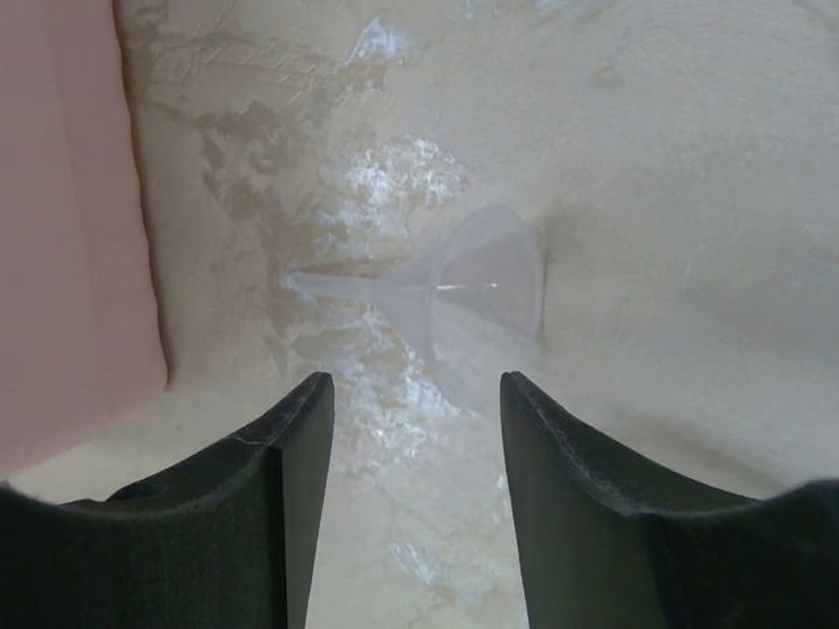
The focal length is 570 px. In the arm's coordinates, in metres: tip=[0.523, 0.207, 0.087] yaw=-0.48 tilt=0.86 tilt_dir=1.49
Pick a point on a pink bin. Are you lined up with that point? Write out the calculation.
Pink bin: pixel (0, 223)
Where the gripper would land, going straight down: (494, 342)
Gap right in the image ≈ -0.164 m
Gap up in the image ≈ 0.043 m
Image right, in the arm's axes = (cos(yaw), sin(yaw)) = (cos(-0.48), sin(-0.48)) = (0.887, -0.462)
Image up, in the arm's axes = (-sin(yaw), cos(yaw)) = (0.462, 0.887)
Move = gap right × image right + gap up × image up = -0.164 × (0.887, -0.462) + 0.043 × (0.462, 0.887) = (-0.126, 0.114) m
Target = tip + move = (0.523, 0.207) + (-0.126, 0.114) = (0.397, 0.321) m
Distance to move = √((-0.126)² + 0.114²) = 0.170 m
Lined up (within 0.02 m)? 0.170 ≥ 0.02, so no
